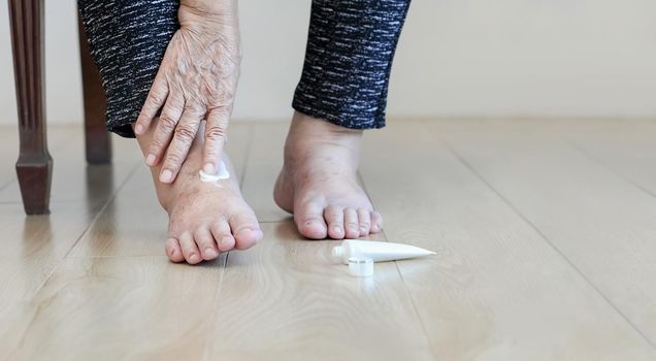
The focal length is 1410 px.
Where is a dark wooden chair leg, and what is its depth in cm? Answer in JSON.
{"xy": [93, 106], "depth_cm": 203.7}
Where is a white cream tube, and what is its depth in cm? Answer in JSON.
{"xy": [376, 251], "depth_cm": 133.9}
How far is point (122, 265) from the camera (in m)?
1.351
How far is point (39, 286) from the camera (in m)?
1.285
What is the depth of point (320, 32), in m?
1.517
